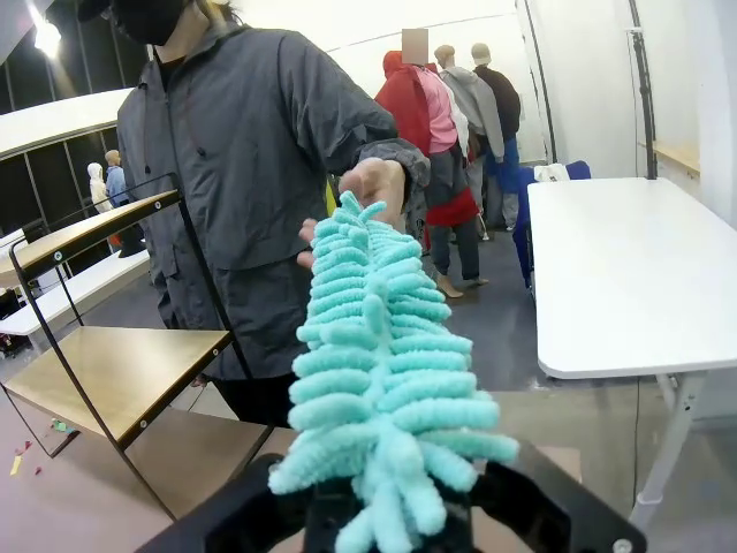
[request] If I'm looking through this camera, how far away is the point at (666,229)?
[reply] ~0.83 m
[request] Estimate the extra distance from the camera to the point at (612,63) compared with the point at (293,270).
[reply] ~1.81 m
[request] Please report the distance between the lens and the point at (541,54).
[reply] ~2.68 m
